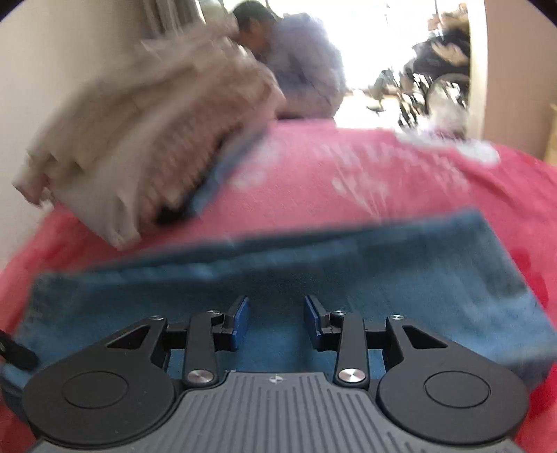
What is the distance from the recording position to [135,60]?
0.213 m

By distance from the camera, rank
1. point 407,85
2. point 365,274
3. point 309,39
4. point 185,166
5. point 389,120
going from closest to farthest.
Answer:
point 365,274 < point 185,166 < point 309,39 < point 407,85 < point 389,120

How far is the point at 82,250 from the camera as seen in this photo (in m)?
0.298

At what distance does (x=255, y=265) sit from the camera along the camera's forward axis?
191 mm

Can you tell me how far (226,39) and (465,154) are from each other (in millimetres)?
399

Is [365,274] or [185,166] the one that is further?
[185,166]

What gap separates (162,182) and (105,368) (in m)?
0.244

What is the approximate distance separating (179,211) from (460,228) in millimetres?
292

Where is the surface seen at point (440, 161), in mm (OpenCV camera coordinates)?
(234, -107, 303)

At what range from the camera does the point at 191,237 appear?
269 mm

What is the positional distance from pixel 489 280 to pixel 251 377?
0.191 meters

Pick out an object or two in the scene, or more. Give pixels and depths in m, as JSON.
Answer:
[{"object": "jeans", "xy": [313, 272], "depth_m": 0.182}, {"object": "person", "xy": [296, 66], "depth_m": 0.833}]

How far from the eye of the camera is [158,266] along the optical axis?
0.668 feet

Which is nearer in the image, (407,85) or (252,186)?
(252,186)

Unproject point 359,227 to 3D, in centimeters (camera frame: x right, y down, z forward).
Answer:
(6.7, -0.8, 20.3)

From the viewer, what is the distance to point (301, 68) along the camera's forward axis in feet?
2.723

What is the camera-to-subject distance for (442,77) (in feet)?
3.666

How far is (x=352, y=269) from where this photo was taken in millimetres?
179
